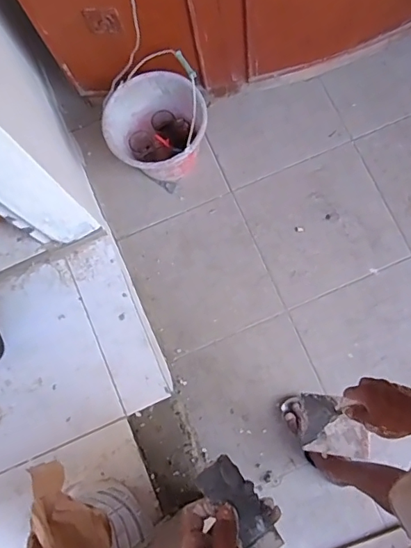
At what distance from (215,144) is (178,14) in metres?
0.394

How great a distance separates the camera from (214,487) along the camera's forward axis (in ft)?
1.533

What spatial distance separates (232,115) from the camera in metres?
1.463

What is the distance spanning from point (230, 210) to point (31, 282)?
597 millimetres

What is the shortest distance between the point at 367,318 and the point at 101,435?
2.544ft

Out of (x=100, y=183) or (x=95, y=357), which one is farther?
(x=100, y=183)

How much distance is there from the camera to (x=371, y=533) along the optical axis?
1.192 meters

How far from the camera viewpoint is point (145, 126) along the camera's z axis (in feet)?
4.643

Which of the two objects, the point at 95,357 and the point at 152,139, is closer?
the point at 95,357

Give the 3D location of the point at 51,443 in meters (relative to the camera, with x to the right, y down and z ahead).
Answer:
(-0.398, 0.440, 1.254)

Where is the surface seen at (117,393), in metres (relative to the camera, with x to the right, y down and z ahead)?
(-0.229, 0.315, 1.261)

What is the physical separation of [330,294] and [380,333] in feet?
0.562

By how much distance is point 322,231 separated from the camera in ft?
4.502

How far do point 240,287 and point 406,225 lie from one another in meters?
0.511

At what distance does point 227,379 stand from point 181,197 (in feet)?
1.827

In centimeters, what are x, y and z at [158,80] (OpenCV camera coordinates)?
(-13.0, -53.9, 135.7)

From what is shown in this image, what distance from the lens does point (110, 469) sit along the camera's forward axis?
3.966 ft

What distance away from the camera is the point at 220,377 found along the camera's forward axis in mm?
1339

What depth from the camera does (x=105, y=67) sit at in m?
1.337

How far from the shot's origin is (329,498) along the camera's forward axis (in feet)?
3.986
